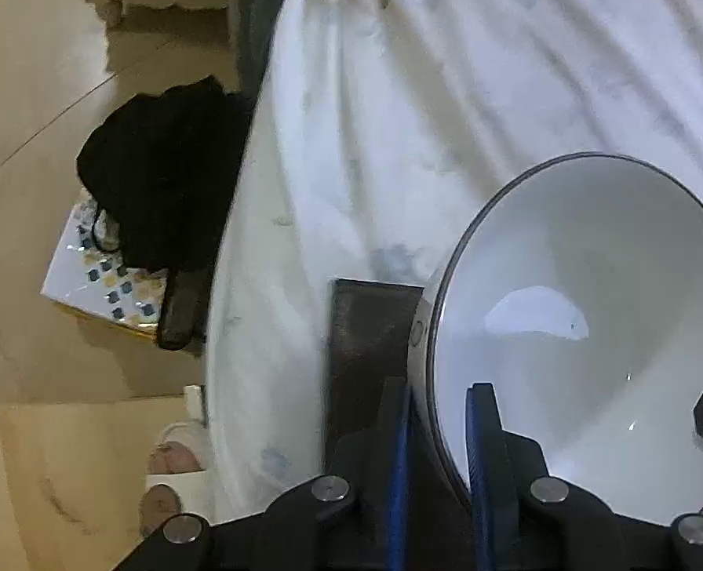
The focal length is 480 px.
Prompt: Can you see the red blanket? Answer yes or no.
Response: No

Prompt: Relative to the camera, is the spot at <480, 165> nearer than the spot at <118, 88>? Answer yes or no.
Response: Yes

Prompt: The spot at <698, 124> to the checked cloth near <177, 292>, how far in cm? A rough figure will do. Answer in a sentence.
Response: I can't see the checked cloth here.

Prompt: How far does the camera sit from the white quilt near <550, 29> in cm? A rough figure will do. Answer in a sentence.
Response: It's about 28 centimetres away.

